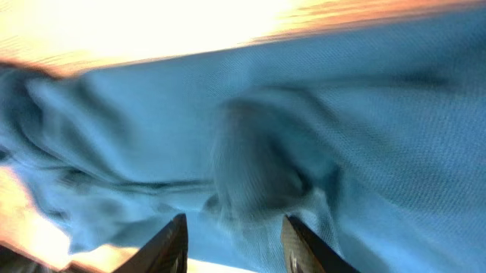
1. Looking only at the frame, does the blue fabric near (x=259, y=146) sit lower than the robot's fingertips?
No.
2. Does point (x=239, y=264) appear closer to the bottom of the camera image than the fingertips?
Yes.
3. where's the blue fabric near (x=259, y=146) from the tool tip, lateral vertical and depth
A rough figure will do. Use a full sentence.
To bring the fingertips to the blue fabric, the gripper must move 0.01 m to the right, 0.00 m up and 0.06 m forward.
